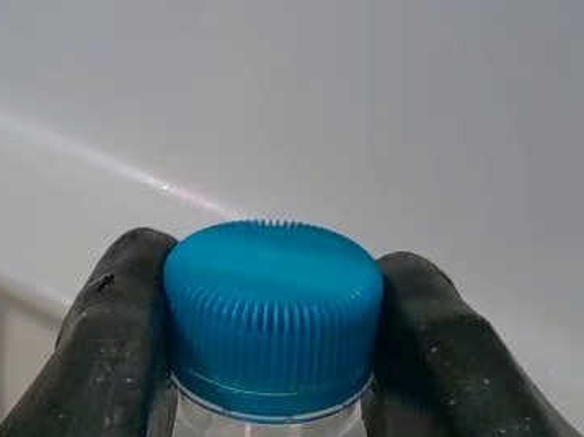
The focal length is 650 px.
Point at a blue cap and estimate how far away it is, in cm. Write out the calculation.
Position in the image: (274, 302)
Opposite edges: (173, 319), (377, 319)
Apparent size = 377 - 173 = 204 px
Real size ~ 2.6 cm
Depth = focal length * real size / apparent size = 650 * 2.6 / 204 = 8.3 cm
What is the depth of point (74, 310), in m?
0.08
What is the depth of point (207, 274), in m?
0.08
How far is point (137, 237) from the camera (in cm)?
9.5
